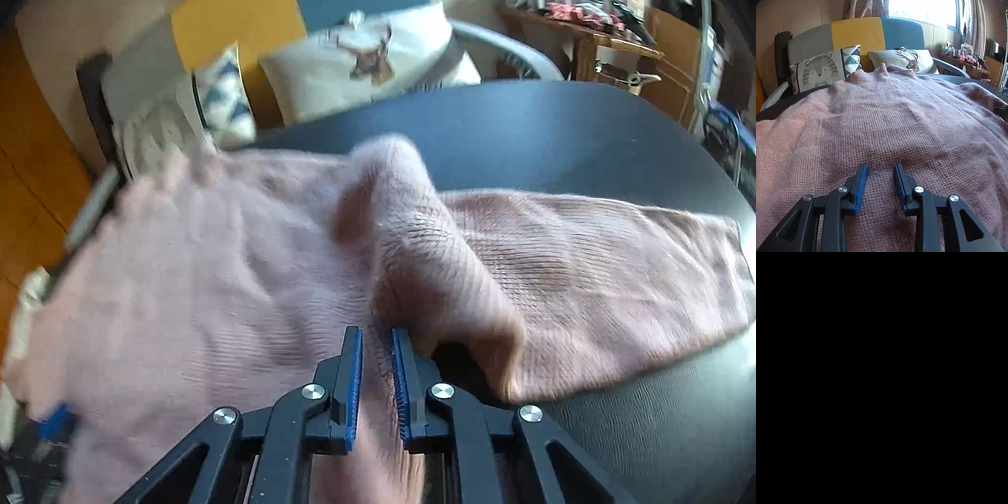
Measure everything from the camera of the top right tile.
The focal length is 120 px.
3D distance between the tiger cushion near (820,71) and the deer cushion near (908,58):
22.7 in
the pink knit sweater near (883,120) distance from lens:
7.1 in
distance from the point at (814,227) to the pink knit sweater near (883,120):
6.3 in
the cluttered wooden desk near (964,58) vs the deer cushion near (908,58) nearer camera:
the deer cushion
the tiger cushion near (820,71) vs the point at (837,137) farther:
the tiger cushion near (820,71)
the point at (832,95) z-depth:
10.6 in
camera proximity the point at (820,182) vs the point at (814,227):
the point at (814,227)
